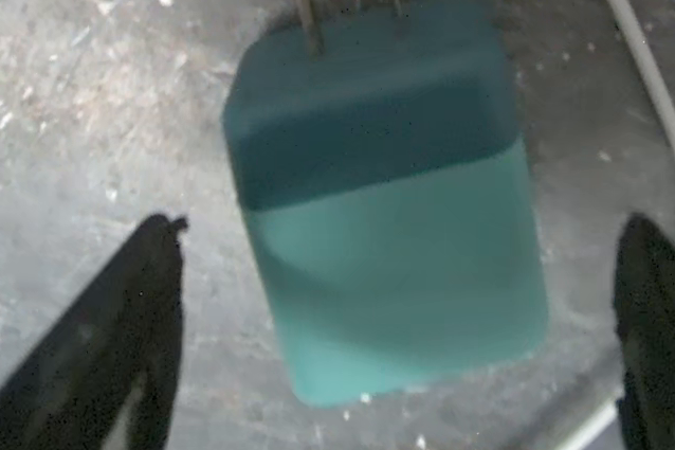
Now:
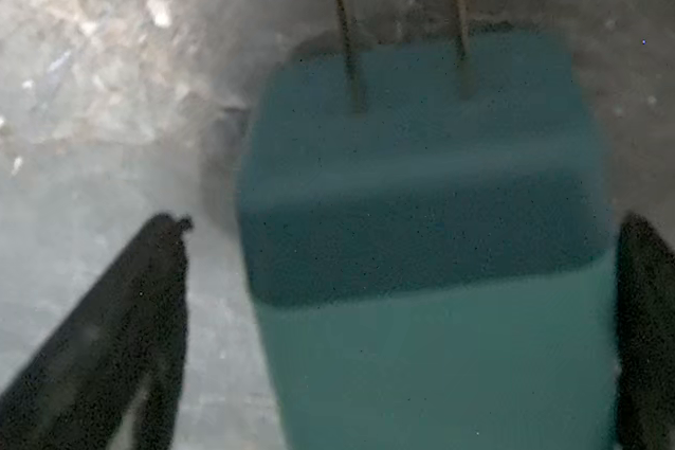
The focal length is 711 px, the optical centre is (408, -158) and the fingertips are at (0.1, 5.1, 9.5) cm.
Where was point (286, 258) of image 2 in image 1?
[266, 167]
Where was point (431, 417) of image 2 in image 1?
[384, 297]
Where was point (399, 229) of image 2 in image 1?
[354, 138]
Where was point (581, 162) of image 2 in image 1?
[488, 71]
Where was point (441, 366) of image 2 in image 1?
[390, 251]
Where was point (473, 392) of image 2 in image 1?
[416, 273]
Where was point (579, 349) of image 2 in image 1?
[504, 218]
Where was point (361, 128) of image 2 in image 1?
[321, 66]
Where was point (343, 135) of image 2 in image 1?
[307, 72]
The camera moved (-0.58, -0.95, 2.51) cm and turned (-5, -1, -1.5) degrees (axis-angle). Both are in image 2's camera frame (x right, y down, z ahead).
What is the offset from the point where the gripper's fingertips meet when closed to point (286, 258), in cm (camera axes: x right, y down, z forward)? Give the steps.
In image 1: (266, 167)
Lens distortion: small
Without the rotation = (266, 167) rotated by (5, 1, 1.5) degrees = (276, 90)
Parallax in y = 90 - 258 = -168 px
Pixels from centre = 90 - (-158) = 248 px
Depth = (focal length * move down - pixels from centre * move ahead) / parallax = (711 * (-0.95) - 248 * 2.51) / (-168) = (-675.45 - 622.48) / (-168) = -1297.93 / (-168) = 7.7 cm
Right of the camera ≈ -1.3 cm
Down from the camera ≈ 4.2 cm
Offset = (right, down, depth) - fingertips = (-1.3, 4.2, 7.7) - (0.1, 5.1, 9.5) = (-1.4, -0.9, -1.8) cm
Would the fingertips close on that exact spot? maybe
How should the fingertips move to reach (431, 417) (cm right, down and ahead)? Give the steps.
In image 1: (384, 297)
Lens distortion: small
Without the rotation = (384, 297) rotated by (5, 1, 1.5) degrees = (387, 213)
Parallax in y = 213 - 417 = -204 px
Pixels from centre = 213 - (-158) = 371 px
Depth = (focal length * move down - pixels from centre * move ahead) / parallax = (711 * (-0.95) - 371 * 2.51) / (-204) = (-675.45 - 931.21) / (-204) = -1606.66 / (-204) = 7.9 cm
Right of the camera ≈ 0.3 cm
Down from the camera ≈ 6.0 cm
Offset = (right, down, depth) - fingertips = (0.3, 6.0, 7.9) - (0.1, 5.1, 9.5) = (0.2, 0.9, -1.6) cm
Would the fingertips close on that exact spot? yes
